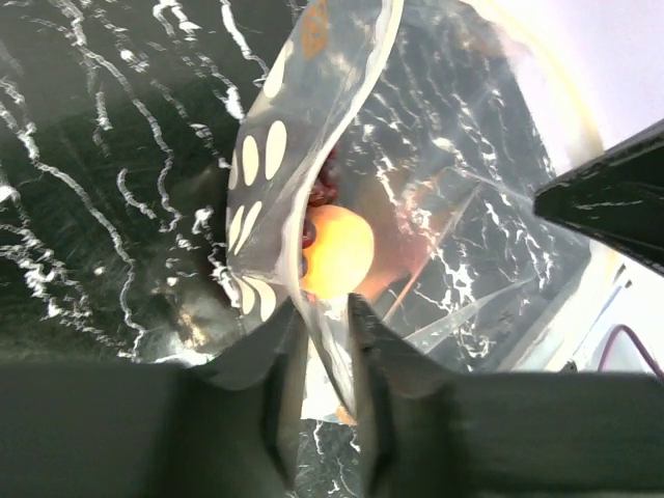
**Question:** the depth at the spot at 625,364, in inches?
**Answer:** about 24 inches

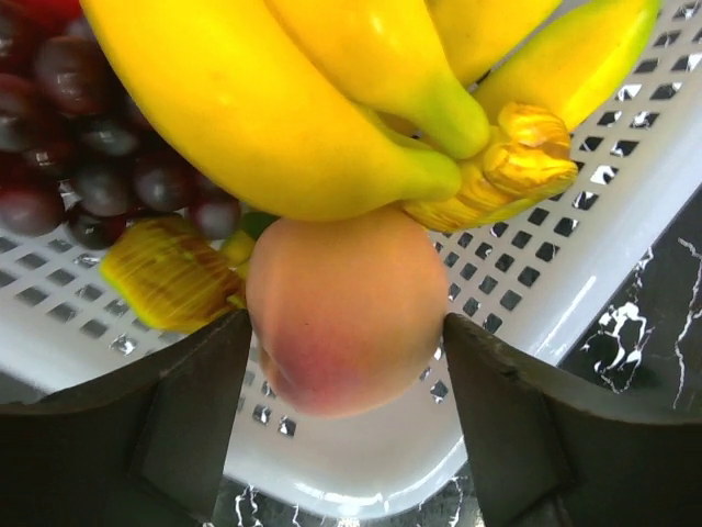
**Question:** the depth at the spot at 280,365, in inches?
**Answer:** about 5 inches

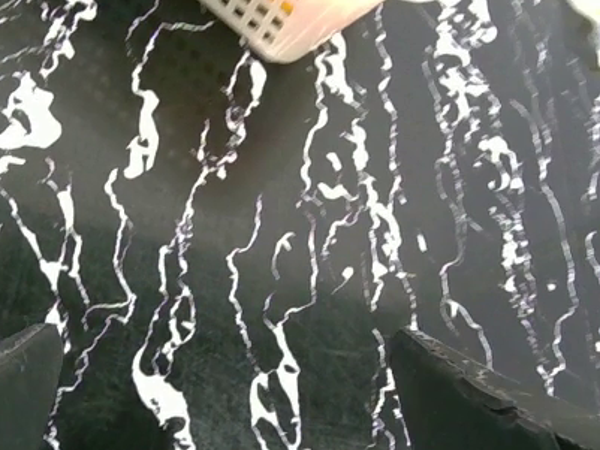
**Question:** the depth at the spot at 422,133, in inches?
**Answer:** about 15 inches

